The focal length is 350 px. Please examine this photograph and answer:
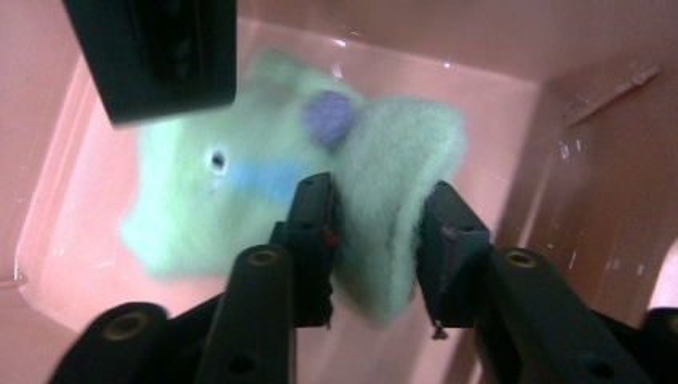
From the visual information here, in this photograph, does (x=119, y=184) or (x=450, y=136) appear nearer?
(x=450, y=136)

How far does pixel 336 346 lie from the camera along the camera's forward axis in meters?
0.14

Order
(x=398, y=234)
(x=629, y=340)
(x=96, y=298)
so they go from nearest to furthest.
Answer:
(x=629, y=340) → (x=398, y=234) → (x=96, y=298)

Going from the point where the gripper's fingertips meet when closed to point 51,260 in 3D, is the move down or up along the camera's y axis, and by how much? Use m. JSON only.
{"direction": "down", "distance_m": 0.028}

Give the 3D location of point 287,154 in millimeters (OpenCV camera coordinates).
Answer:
(-15, -11, 102)

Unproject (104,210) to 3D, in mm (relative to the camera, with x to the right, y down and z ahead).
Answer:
(-119, 9, 175)

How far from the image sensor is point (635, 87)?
10.1 centimetres

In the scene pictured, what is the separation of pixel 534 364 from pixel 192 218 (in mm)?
89

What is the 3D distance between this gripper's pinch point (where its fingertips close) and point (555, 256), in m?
0.07

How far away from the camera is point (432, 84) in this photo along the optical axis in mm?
141

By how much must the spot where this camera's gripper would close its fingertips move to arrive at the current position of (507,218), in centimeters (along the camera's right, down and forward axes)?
(5.3, 0.2, 1.6)

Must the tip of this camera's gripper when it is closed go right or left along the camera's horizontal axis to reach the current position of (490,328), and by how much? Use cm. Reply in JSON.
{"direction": "right", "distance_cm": 1.9}

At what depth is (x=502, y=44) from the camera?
0.390ft

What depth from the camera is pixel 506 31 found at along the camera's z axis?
0.366 ft

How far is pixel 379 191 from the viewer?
0.09m

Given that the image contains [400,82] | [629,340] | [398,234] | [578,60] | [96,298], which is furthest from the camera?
[96,298]

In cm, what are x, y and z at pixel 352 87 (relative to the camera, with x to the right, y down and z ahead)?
(0.6, -4.5, 14.9)

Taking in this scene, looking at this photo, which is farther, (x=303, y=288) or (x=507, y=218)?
(x=507, y=218)

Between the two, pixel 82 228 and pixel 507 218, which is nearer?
pixel 507 218

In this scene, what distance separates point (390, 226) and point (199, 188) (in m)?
0.06

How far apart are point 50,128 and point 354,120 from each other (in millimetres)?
180

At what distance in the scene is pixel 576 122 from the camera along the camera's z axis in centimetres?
12.6

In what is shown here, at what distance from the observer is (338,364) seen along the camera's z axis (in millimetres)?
141

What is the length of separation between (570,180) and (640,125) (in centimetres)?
3.0

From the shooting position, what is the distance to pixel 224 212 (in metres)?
0.10

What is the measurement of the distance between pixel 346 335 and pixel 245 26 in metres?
0.14

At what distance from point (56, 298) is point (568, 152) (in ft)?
0.81
